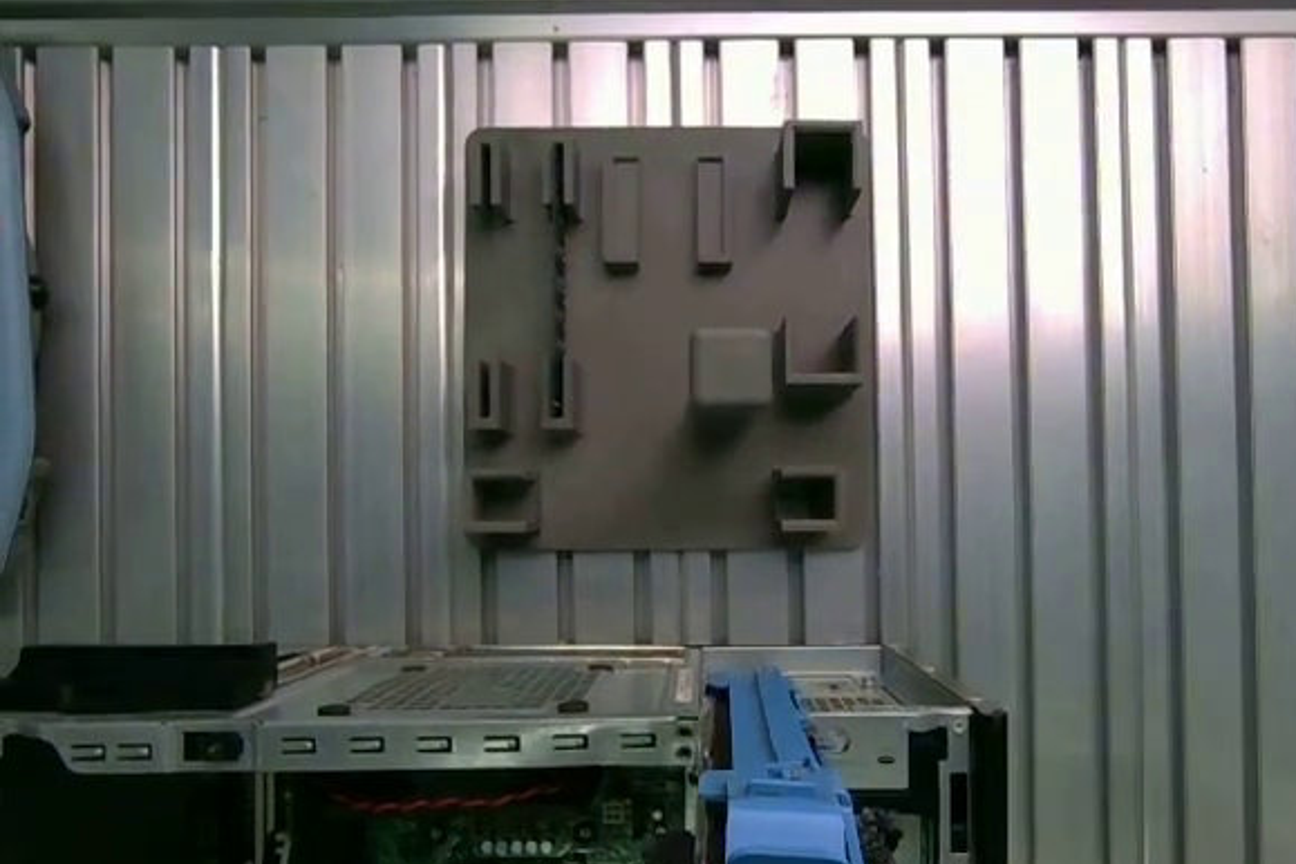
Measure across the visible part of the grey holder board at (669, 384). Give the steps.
True size ~ 21.2 cm
Endpoints: (669, 130), (669, 547)
Size in the image = 547 - 130 = 417 px
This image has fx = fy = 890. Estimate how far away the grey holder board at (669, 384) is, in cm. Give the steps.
Distance from the camera = focal length * true size / size in the image = 890 * 21.2 / 417 = 45.2 cm
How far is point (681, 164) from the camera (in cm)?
44.8
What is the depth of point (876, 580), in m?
0.458
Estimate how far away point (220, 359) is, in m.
0.455
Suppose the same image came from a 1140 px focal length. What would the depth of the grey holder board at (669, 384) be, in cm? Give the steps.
Distance from the camera = focal length * true size / size in the image = 1140 * 21.2 / 417 = 58.0 cm
